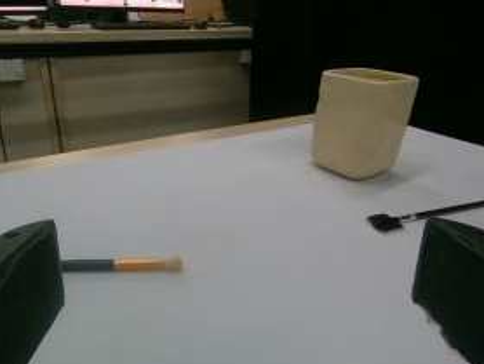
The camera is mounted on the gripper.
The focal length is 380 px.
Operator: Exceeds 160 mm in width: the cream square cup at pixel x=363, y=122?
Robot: nope
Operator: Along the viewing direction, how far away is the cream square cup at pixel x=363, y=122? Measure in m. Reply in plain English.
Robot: The cream square cup at pixel x=363, y=122 appears at a camera distance of 0.397 m.
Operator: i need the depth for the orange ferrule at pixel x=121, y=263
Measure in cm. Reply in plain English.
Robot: The orange ferrule at pixel x=121, y=263 lies at roughly 27.5 cm from the camera.
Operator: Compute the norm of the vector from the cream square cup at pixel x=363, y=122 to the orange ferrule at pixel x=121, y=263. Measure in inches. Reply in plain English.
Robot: The distance separating the cream square cup at pixel x=363, y=122 and the orange ferrule at pixel x=121, y=263 is roughly 11.4 in.
